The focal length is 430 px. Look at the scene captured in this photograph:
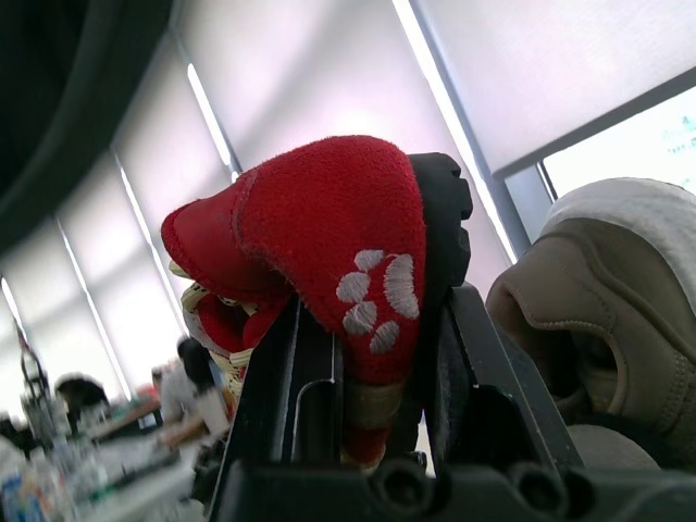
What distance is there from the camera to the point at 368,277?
66mm

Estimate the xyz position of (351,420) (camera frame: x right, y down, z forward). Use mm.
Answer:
(1, 28, 75)

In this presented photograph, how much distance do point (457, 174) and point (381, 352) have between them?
0.040 meters

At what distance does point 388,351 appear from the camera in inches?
2.68

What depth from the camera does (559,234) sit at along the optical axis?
20.2 cm

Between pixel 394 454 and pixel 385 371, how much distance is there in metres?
0.025

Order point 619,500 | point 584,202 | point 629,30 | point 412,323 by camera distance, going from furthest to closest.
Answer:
point 629,30, point 584,202, point 412,323, point 619,500

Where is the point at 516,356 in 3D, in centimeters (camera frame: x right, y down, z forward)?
(2.6, 1.5, 6.6)

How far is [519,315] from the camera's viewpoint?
0.193 metres

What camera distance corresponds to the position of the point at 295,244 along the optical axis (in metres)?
0.066

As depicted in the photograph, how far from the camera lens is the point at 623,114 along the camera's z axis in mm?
862

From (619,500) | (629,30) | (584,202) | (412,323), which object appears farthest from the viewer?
(629,30)

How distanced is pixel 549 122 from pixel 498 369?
40.50 inches

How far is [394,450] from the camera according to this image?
0.083m

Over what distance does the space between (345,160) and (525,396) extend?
4.5 centimetres

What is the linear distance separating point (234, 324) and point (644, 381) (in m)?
0.161

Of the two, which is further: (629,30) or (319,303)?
(629,30)

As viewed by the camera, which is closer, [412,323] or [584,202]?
[412,323]

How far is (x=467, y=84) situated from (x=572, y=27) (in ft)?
0.794

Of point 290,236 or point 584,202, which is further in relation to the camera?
point 584,202

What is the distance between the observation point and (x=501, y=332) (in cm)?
6.9

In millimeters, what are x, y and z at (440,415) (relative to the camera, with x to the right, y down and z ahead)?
(15, 25, 67)

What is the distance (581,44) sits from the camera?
2.862 ft
